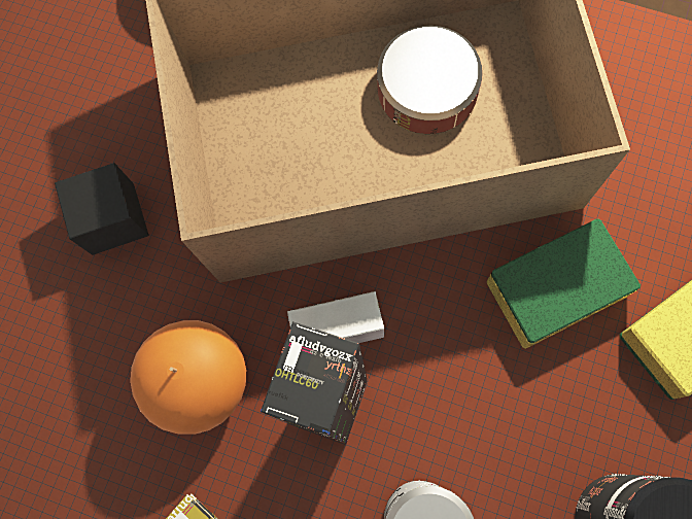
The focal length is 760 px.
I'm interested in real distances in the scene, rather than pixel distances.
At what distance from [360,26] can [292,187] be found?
0.508 ft

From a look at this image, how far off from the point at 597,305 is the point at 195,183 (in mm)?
311

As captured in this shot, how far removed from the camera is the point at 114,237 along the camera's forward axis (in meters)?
0.601

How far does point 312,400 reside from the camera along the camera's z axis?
39.2 cm

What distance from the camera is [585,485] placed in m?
0.556

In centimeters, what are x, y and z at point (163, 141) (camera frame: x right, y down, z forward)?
(-15.4, -10.0, 64.4)

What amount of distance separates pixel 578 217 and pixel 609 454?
7.32 inches

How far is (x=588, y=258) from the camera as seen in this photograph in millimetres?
566

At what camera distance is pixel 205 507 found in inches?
22.24

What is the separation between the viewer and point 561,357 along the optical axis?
58.0cm

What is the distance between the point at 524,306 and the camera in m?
0.559

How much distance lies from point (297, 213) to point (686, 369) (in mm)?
301

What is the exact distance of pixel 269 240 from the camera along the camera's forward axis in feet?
1.736

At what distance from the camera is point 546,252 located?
56.8 centimetres

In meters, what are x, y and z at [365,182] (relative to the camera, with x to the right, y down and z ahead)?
(0.016, -0.063, 0.622)

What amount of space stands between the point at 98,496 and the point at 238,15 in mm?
386

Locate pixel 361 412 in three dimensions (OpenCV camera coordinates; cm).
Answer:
(1.2, 11.7, 57.8)

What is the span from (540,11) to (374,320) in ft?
0.934
